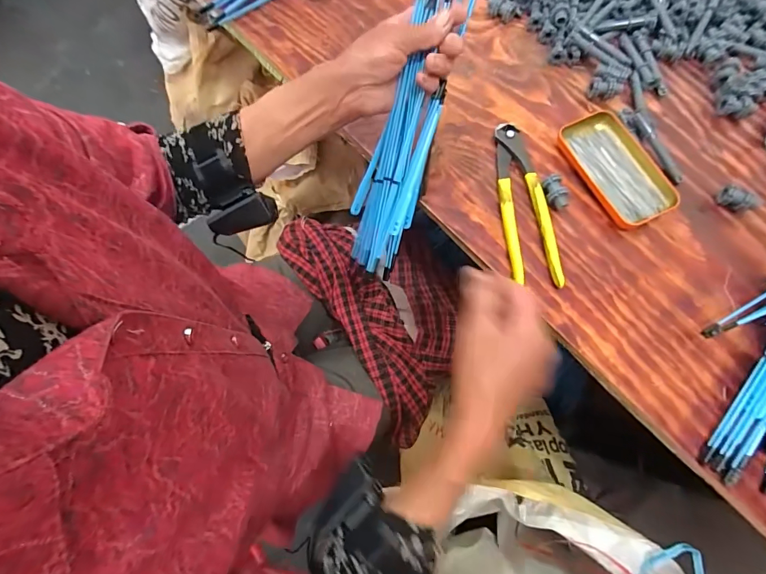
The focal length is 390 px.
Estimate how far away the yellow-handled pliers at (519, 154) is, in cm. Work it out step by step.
Opposite edges: (519, 129), (553, 283)
Real size parallel to the image plane ≈ 18.0 cm
Size in the image = √((553 - 519)² + (283 - 129)²) = 158 px
Depth = focal length · real size / size in the image = 390 · 18.0 / 158 = 44.4 cm
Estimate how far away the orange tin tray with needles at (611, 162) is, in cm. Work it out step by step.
Opposite edges: (579, 119), (655, 218)
Real size parallel to the image plane ≈ 14.6 cm
Size in the image = √((655 - 579)² + (218 - 119)²) = 125 px
Depth = focal length · real size / size in the image = 390 · 14.6 / 125 = 45.6 cm
